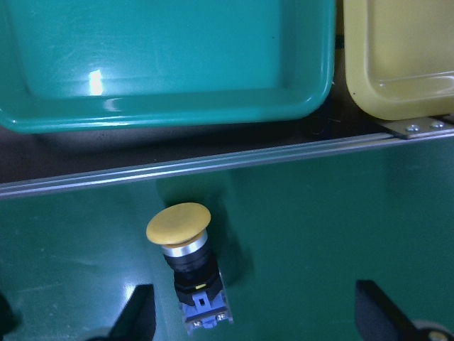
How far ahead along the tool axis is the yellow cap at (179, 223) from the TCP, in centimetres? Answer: 3.6 cm.
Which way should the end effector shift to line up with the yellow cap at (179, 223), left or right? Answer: Left.
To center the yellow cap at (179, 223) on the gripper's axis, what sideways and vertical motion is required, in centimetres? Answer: Left by 4.1 cm, then up by 2.5 cm.
